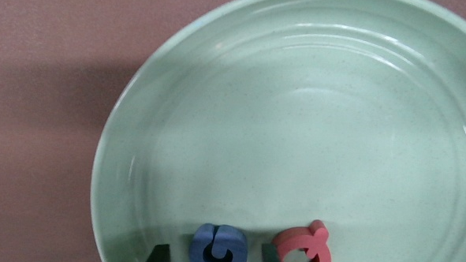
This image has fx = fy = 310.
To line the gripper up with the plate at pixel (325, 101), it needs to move 5 cm right.
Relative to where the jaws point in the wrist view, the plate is 8 cm up.
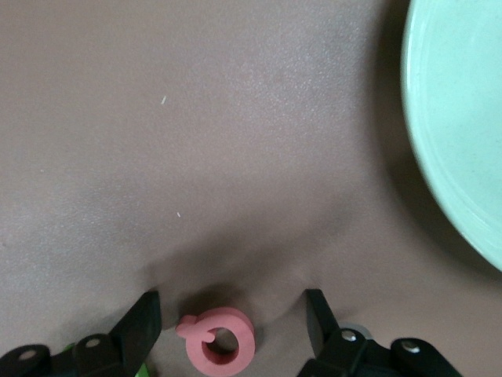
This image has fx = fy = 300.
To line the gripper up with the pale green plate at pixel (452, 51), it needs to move 10 cm right.
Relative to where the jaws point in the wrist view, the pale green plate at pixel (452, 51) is 12 cm up.
